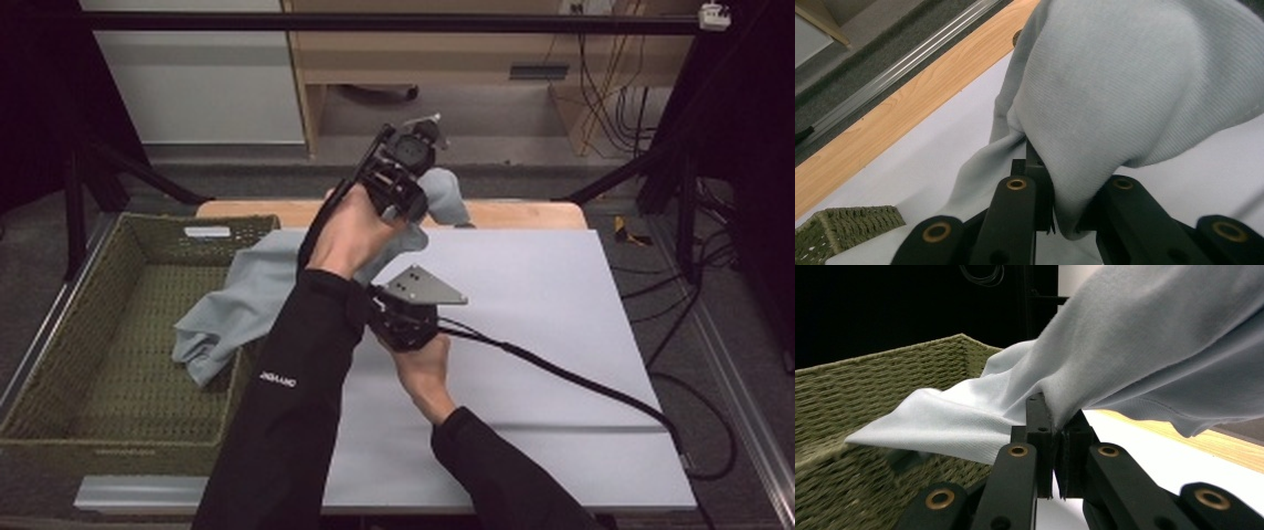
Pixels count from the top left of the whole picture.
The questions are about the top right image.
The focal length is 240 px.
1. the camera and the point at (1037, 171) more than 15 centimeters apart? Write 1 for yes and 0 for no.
0
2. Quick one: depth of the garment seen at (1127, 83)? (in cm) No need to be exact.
7 centimeters
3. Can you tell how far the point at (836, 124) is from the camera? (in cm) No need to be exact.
107 centimeters
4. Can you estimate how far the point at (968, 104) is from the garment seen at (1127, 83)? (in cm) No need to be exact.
35 centimeters
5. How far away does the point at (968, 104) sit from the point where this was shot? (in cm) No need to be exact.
39 centimeters
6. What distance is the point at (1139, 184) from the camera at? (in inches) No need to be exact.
3 inches
